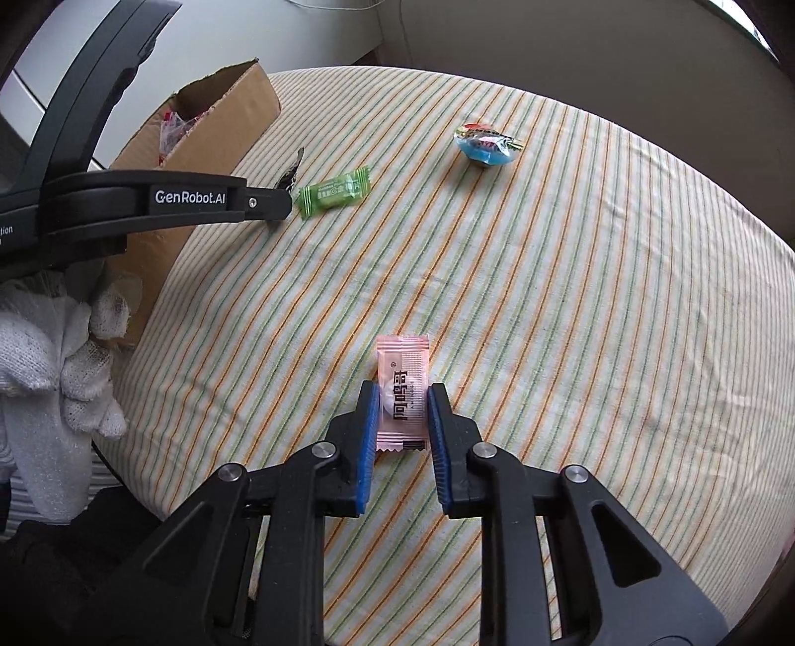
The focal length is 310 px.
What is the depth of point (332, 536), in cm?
11.2
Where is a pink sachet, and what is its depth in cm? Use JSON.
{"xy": [404, 357], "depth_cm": 12.3}
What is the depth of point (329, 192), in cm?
17.3
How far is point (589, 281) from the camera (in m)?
0.13
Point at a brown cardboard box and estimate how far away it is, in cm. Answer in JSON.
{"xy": [238, 102], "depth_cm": 17.5}
